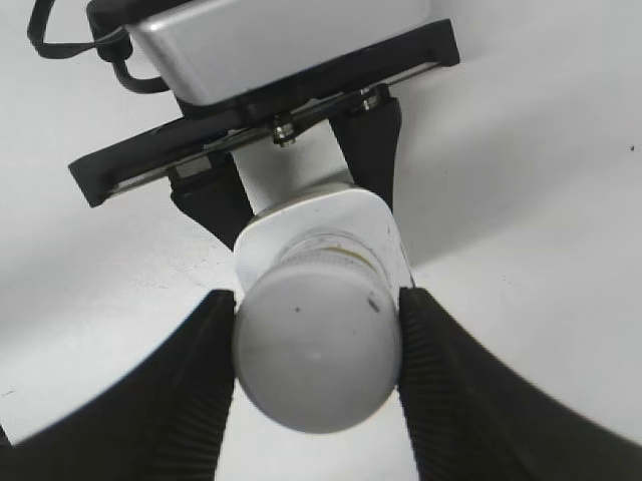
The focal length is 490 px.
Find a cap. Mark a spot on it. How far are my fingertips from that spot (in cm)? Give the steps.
Where the fingertips would meet: at (318, 325), depth ≈ 12.1 cm
Cap: at (316, 352), depth ≈ 10.6 cm
Ahead = object depth − fingertip depth = 10.6 − 12.1 = -1.5 cm
Right of the fingertips ≈ 0.0 cm
Down from the fingertips ≈ 0.3 cm
Distance = √(ahead² + right² + down²) = √((-1.5)² + 0.0² + 0.3²) = 1.5 cm
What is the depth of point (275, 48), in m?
0.111
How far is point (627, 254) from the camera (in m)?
0.244
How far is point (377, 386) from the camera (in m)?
0.104
